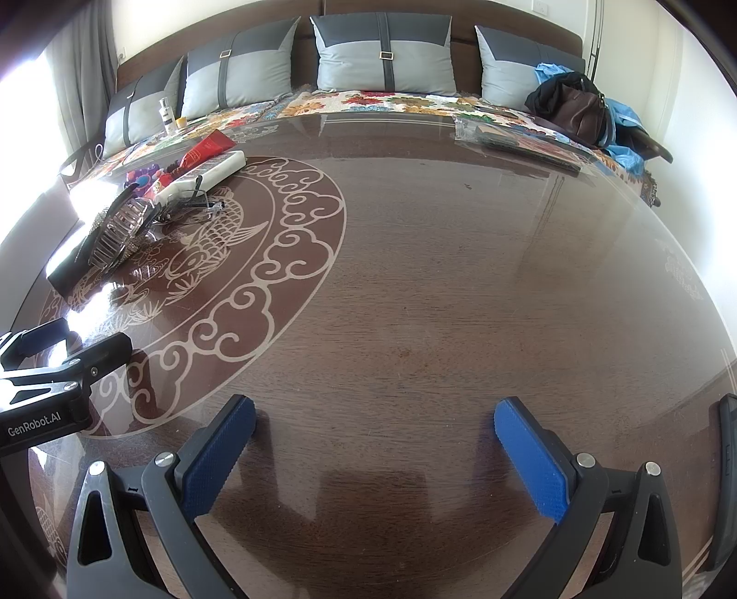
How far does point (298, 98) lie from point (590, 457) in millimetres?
1161

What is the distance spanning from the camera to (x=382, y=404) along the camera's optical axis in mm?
117

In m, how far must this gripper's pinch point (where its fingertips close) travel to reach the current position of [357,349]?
0.022

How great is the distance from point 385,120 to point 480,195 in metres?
0.247

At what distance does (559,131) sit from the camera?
67.8 cm

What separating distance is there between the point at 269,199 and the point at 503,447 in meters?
0.238

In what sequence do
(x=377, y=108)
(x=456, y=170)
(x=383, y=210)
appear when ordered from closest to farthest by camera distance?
(x=383, y=210) → (x=456, y=170) → (x=377, y=108)

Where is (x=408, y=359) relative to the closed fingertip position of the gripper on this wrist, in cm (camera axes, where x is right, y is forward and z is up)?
(1.5, 0.0, 1.7)

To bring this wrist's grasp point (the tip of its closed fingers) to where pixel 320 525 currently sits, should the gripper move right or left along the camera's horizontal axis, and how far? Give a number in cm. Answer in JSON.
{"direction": "left", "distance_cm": 2.1}

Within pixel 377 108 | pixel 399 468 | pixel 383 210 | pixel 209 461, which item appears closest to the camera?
pixel 209 461

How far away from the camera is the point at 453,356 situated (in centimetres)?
13.0

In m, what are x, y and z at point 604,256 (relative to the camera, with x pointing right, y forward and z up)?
(0.199, 0.180, 0.051)

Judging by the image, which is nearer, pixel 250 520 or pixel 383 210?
pixel 250 520

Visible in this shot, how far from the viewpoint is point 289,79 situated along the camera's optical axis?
0.838 metres

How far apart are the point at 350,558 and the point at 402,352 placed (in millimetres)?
94

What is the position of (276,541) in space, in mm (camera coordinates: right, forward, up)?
(-38, 80, -88)

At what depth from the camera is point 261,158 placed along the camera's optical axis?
0.275 meters

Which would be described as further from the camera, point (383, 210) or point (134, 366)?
point (383, 210)

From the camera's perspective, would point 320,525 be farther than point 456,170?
No

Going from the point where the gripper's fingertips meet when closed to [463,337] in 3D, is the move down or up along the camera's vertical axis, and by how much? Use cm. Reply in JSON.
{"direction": "up", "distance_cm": 2.6}

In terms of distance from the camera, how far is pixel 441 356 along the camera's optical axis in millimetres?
130

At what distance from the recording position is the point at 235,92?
2.604 feet

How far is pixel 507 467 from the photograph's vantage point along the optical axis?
3.85 inches

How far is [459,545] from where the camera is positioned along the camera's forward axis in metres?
0.080

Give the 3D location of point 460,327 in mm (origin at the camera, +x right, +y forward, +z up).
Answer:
(44, 140, -6)

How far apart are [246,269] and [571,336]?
0.201 metres
